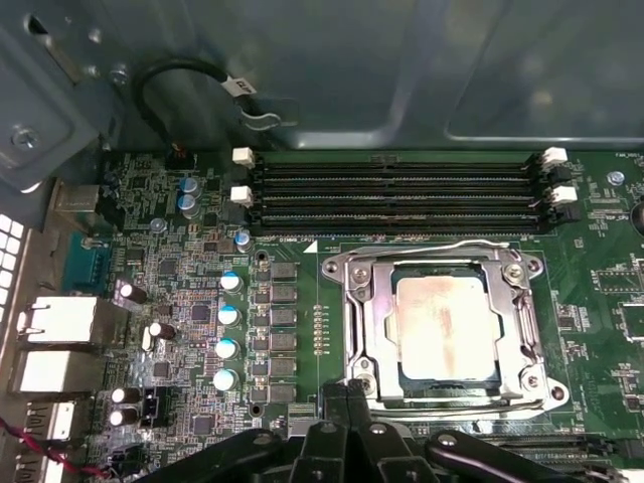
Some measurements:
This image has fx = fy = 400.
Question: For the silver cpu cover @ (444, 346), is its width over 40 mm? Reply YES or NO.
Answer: YES

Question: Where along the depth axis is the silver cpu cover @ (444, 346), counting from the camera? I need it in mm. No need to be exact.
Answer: 165 mm

